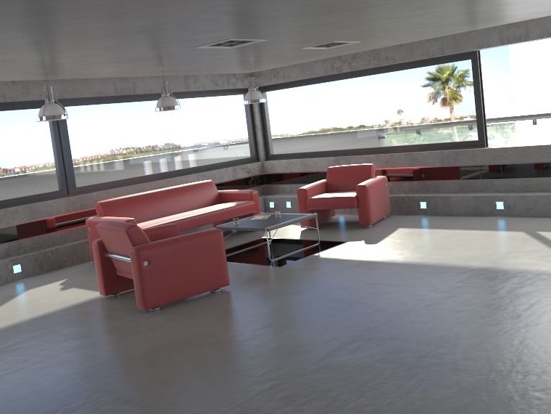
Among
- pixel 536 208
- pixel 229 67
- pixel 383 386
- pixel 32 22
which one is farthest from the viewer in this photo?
pixel 229 67

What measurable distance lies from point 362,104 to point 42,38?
700 cm

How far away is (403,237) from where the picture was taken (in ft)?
28.3

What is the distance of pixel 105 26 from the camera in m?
5.02

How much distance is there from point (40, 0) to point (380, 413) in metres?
3.19

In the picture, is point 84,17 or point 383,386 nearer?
point 383,386

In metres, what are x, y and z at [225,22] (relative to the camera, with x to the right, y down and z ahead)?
(-0.43, -1.58, 5.46)

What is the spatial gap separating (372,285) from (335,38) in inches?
117

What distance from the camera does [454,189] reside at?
33.5ft

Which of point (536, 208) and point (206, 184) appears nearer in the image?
point (536, 208)

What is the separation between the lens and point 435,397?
3907 millimetres

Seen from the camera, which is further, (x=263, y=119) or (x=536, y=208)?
(x=263, y=119)

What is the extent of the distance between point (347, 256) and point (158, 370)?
11.8 feet

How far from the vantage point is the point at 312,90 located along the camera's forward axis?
1202 centimetres

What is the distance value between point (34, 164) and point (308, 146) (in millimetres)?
5041

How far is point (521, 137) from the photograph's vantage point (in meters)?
11.8

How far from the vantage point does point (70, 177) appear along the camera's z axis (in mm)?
9971

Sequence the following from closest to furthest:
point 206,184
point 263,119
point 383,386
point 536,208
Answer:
point 383,386 → point 536,208 → point 206,184 → point 263,119

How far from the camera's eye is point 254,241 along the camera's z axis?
971cm

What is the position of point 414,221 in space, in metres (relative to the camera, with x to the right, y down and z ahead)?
(2.11, 0.21, 9.76)

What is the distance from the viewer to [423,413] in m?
3.73

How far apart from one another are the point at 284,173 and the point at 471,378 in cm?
875

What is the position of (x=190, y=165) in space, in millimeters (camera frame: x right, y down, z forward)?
(-1560, -767, 11803)
